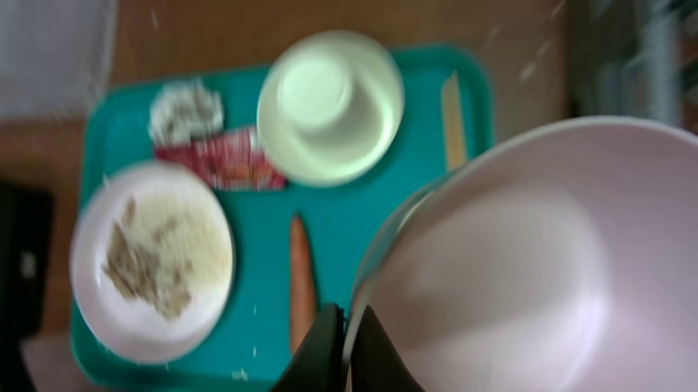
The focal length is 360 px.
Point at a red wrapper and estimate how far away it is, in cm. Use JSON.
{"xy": [224, 157], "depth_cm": 33.4}
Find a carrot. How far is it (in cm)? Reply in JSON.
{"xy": [303, 299], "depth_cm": 29.5}
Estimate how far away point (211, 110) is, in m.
0.340
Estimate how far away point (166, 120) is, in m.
0.335
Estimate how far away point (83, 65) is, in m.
0.401
